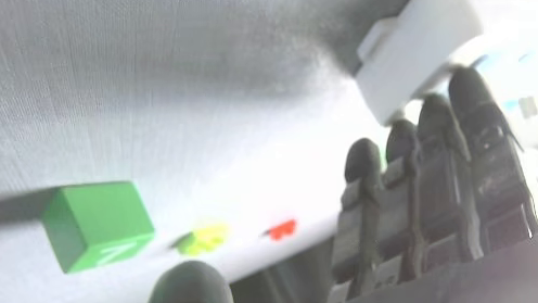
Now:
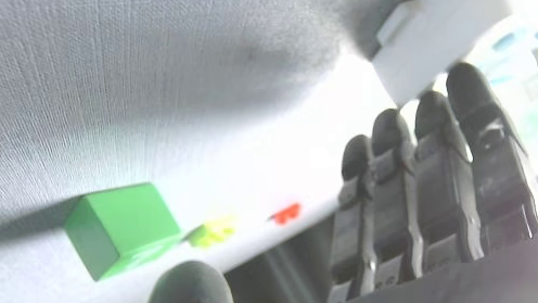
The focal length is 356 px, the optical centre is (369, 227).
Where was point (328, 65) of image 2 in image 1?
[308, 78]
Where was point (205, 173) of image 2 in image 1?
[189, 177]
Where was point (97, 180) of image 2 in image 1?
[73, 173]
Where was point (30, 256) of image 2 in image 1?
[8, 246]
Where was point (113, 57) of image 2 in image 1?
[80, 48]
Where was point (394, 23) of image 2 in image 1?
[373, 39]
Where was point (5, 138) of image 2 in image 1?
out of view
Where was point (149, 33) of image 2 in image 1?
[115, 28]
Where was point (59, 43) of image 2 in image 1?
[23, 31]
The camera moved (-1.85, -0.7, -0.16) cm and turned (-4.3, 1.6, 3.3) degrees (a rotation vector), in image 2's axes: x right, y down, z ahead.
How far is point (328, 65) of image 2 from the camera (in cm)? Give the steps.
Same point in image 1: (308, 78)
Lens distortion: small
With the camera's turn undone = (308, 78) rotated by (4.3, -1.6, -3.3) degrees = (286, 49)
Shift in x = 286 - 328 = -42 px
Pixels from centre = 286 - 369 = -83 px
Depth = (focal length * move right - pixels from centre * move ahead) / shift = (356 * (-1.85) - (-83) * (-0.16)) / (-42) = (-658.6 - 13.28) / (-42) = -671.88 / (-42) = 16.0 cm
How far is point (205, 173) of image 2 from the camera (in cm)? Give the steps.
Same point in image 1: (189, 177)
Lens distortion: small
With the camera's turn undone = (189, 177) rotated by (4.3, -1.6, -3.3) degrees = (171, 160)
Shift in x = 171 - 205 = -34 px
Pixels from centre = 171 - 369 = -198 px
Depth = (focal length * move right - pixels from centre * move ahead) / shift = (356 * (-1.85) - (-198) * (-0.16)) / (-34) = (-658.6 - 31.68) / (-34) = -690.28 / (-34) = 20.3 cm
